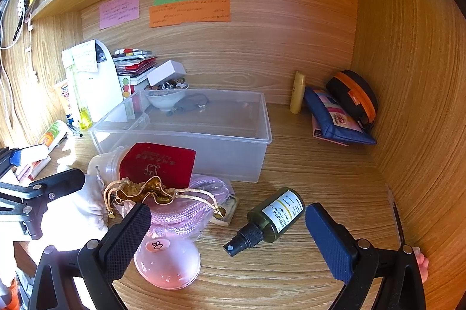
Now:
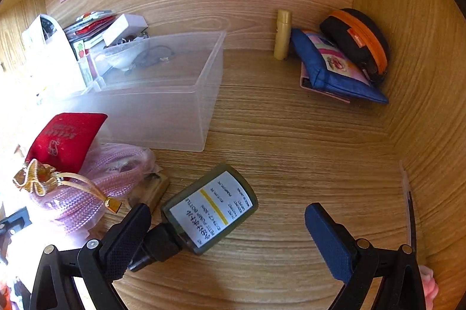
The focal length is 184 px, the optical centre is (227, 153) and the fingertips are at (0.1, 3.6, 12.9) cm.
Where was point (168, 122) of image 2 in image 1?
[233, 161]
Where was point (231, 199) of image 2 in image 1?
[293, 204]
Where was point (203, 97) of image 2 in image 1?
[263, 146]
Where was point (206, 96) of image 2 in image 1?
[264, 145]
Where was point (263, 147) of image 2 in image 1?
[295, 179]
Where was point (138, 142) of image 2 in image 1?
[206, 174]
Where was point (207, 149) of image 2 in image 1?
[260, 180]
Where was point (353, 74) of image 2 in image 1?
[351, 126]
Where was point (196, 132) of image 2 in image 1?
[257, 169]
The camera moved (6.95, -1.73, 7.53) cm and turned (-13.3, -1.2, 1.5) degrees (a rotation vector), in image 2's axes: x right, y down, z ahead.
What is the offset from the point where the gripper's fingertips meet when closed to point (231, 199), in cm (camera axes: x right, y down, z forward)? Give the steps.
Match in image 1: (293, 204)
Lens distortion: too large to triangulate
Depth ≈ 10.1 cm
Right of the camera = (x − centre x) × depth ÷ focal length = (231 − 227) × 10.1 ÷ 184 = 0.2 cm
Down from the camera = (y − centre y) × depth ÷ focal length = (199 − 153) × 10.1 ÷ 184 = 2.5 cm
From the fingertips = (right, down, depth) − fingertips = (0.2, 2.5, 10.1) − (0.1, 3.6, 12.9) = (0.1, -1.1, -2.8) cm
Between the fingers? maybe
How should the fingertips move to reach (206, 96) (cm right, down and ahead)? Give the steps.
Match in image 1: (264, 145)
Lens distortion: small
Without the rotation = (264, 145) rotated by (13.3, 1.2, -1.5) degrees = (269, 100)
Parallax in x = 269 − 206 = 63 px
Pixels from centre = 269 − 227 = 42 px
Depth = (focal length × move right − pixels from centre × move ahead) ÷ parallax = (184 × 6.95 − 42 × 7.53) ÷ 63 = (1278.8 − 316.26) ÷ 63 = 962.54 ÷ 63 = 15.3 cm
Right of the camera ≈ -1.8 cm
Down from the camera ≈ -4.9 cm
From the fingertips = (right, down, depth) − fingertips = (-1.8, -4.9, 15.3) − (0.1, 3.6, 12.9) = (-1.9, -8.5, 2.4) cm
Between the fingers? no
